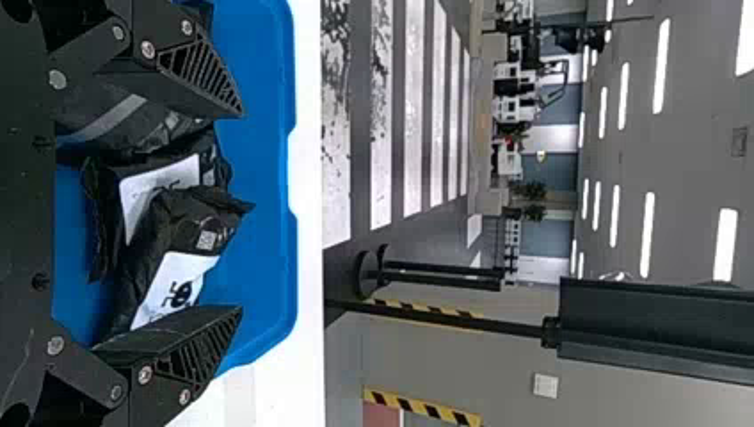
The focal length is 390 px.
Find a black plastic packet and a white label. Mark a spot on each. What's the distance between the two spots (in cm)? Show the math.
Black plastic packet: at (189, 223), depth ≈ 27.1 cm
White label: at (176, 175), depth ≈ 27.9 cm
Offset across the image ≈ 3.7 cm
Depth offset = 27.9 - 27.1 = 0.8 cm
Straight-line distance = √(offset across the image² + depth offset²) = √(3.7² + 0.8²) = 3.8 cm
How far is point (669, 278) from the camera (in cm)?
452.5
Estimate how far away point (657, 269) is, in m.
4.924
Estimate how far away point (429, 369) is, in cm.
247.2
